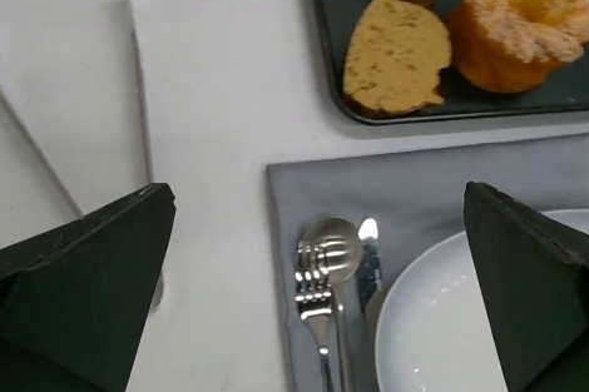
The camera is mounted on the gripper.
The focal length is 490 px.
To get to the white oval glossy plate at <440, 377>, does the bread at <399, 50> need to travel up or down in the frame?
Down
Quick one: is the white oval glossy plate at <440, 377> right or left of the gripper in the frame?
Right
In the camera image, which side of the hand is the bread on: right or left?
Right
